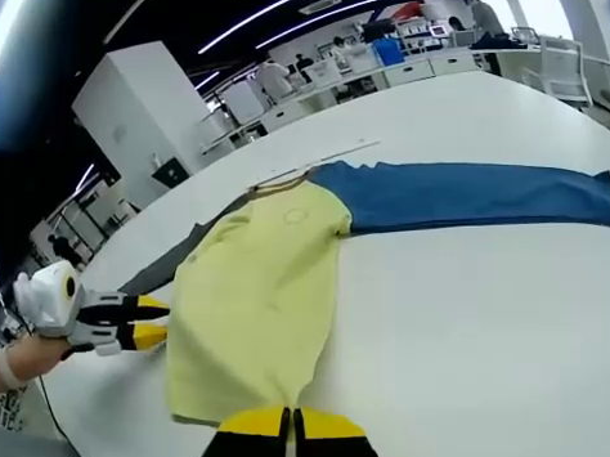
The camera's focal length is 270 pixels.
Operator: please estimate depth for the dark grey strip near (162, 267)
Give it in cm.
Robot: 46.7 cm
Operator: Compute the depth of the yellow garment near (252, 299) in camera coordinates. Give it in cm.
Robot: 22.1 cm
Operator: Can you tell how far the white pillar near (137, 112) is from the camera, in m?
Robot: 2.317 m
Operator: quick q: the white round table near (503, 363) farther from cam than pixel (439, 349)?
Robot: no
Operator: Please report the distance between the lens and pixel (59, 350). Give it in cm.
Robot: 18.9 cm
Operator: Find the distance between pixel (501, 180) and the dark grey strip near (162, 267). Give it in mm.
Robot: 547 mm
